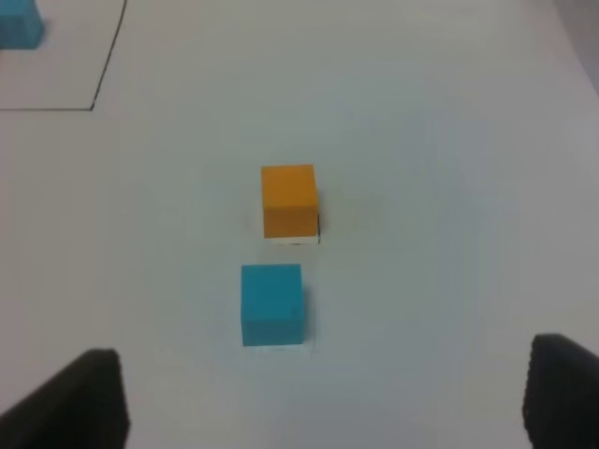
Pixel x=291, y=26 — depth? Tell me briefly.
Roughly 0.622 m from the viewpoint.
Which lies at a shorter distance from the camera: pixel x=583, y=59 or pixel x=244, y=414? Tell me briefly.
Pixel x=244, y=414.
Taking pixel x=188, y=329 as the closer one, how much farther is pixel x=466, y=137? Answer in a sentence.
Pixel x=466, y=137 is 0.139 m farther back.
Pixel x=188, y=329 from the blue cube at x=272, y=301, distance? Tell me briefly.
Estimated: 0.066 m.
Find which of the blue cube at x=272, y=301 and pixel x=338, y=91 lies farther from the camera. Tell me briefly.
Looks like pixel x=338, y=91.
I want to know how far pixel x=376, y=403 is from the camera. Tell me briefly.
About 0.364 m.
